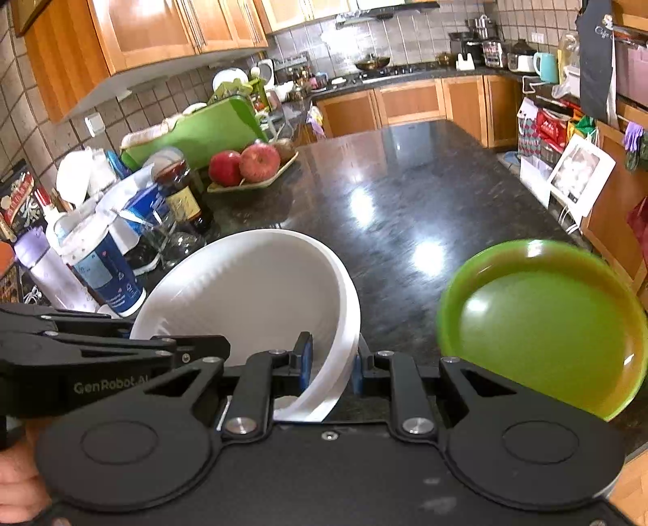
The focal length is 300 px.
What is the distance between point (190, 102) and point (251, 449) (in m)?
2.100

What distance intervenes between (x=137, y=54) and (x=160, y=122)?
727 millimetres

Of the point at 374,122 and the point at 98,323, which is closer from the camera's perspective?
the point at 98,323

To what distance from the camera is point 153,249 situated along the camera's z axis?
1.549 ft

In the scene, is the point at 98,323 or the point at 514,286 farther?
the point at 514,286

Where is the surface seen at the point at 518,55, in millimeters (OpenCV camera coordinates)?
(1480, -1696, 1617)

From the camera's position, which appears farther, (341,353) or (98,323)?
(98,323)

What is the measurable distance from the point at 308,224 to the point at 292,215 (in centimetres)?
4.7

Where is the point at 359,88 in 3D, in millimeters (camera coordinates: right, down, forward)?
(227, -1576, 2319)

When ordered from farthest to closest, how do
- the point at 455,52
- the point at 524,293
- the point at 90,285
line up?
the point at 455,52 → the point at 90,285 → the point at 524,293

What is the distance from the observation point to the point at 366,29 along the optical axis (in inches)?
94.21

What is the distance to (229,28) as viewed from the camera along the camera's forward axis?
1373 mm

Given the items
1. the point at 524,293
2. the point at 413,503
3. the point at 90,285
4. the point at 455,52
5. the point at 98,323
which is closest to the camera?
the point at 413,503

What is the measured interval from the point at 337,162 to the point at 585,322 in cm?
51.9

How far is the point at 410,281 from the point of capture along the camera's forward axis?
305 millimetres

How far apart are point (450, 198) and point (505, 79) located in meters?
2.738

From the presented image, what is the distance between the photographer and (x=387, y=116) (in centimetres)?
249.2

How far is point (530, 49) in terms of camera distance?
1.546 m

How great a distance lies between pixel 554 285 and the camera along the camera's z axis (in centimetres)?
23.4

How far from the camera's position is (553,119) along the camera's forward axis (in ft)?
4.969

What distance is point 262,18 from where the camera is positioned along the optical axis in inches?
80.68

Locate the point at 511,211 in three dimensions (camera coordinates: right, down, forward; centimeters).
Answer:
(23.4, -7.3, 34.1)

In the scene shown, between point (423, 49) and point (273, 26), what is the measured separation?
1.563 meters
